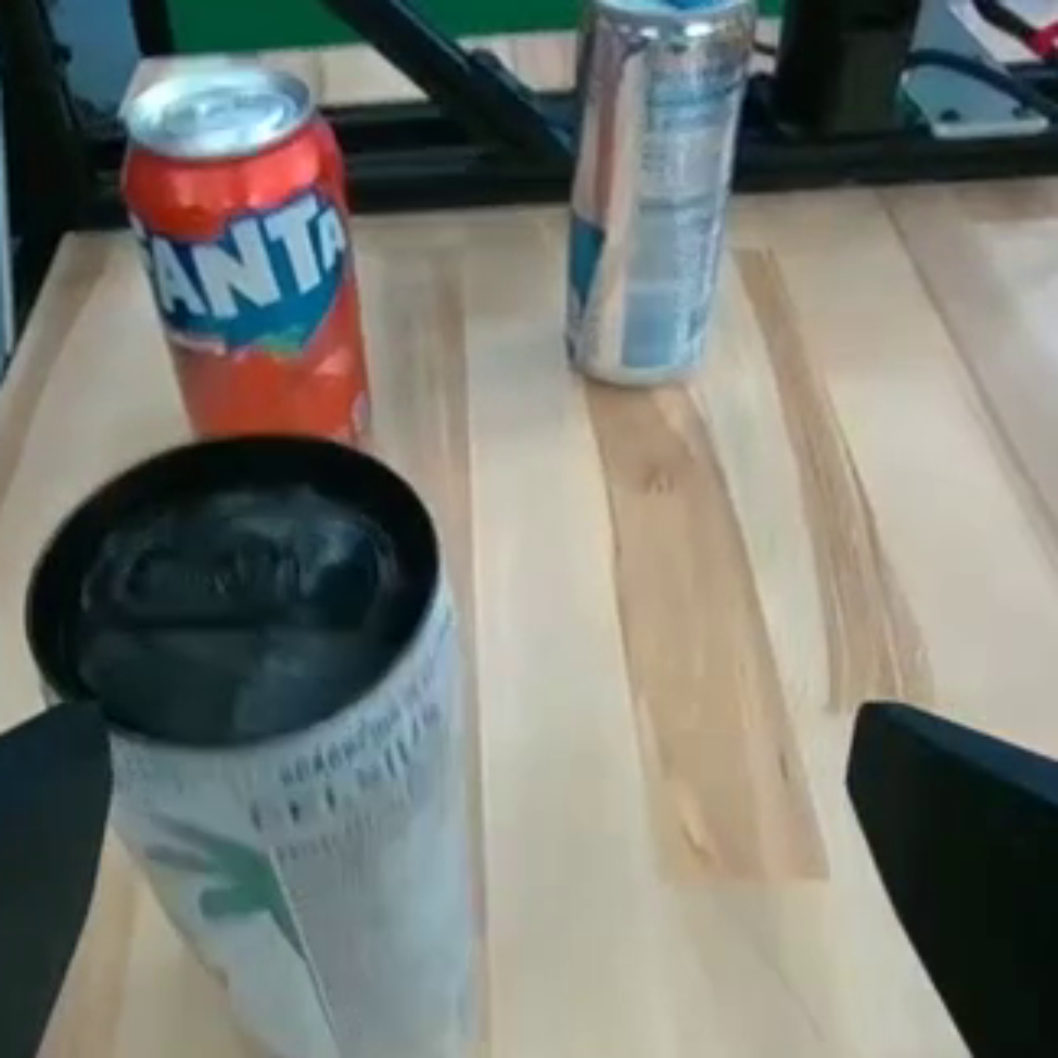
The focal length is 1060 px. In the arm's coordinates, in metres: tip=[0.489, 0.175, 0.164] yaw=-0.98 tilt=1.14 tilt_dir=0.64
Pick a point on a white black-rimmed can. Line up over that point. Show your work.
White black-rimmed can: pixel (288, 828)
Where the gripper would land: below the image
Error right in the image ≈ -0.029 m
Error up in the image ≈ 0.007 m
Image right, in the arm's axes = (cos(yaw), sin(yaw)) = (cos(-0.98), sin(-0.98)) = (0.557, -0.830)
Image up, in the arm's axes = (-sin(yaw), cos(yaw)) = (0.830, 0.557)
Move = error right × image right + error up × image up = -0.029 × (0.557, -0.830) + 0.007 × (0.830, 0.557) = (-0.010, 0.028) m
Goal = tip + move = (0.489, 0.175) + (-0.010, 0.028) = (0.479, 0.203) m
Distance to move = √((-0.010)² + 0.028²) = 0.030 m
Already lined up (within 0.02 m)? 0.030 ≥ 0.02, so no
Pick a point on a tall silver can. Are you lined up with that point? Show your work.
Tall silver can: pixel (626, 258)
Where the gripper would land: below the image
Error right in the image ≈ 0.052 m
Error up in the image ≈ 0.259 m
Image right, in the arm's axes = (cos(yaw), sin(yaw)) = (cos(-0.98), sin(-0.98)) = (0.557, -0.830)
Image up, in the arm's axes = (-sin(yaw), cos(yaw)) = (0.830, 0.557)
Move = error right × image right + error up × image up = 0.052 × (0.557, -0.830) + 0.259 × (0.830, 0.557) = (0.244, 0.101) m
Goal = tip + move = (0.489, 0.175) + (0.244, 0.101) = (0.733, 0.276) m
Distance to move = √(0.244² + 0.101²) = 0.264 m
Lined up (within 0.02 m)? 0.264 ≥ 0.02, so no
